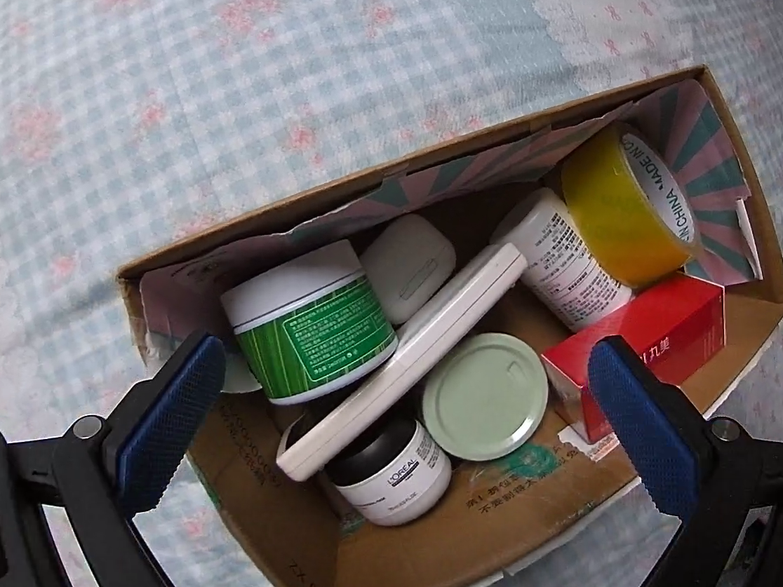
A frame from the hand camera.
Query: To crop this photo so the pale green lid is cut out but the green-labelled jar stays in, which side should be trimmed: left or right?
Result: right
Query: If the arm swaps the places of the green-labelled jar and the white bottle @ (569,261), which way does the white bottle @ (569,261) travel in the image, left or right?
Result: left
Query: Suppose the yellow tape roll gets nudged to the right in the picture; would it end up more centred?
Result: no
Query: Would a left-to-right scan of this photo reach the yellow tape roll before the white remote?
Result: no
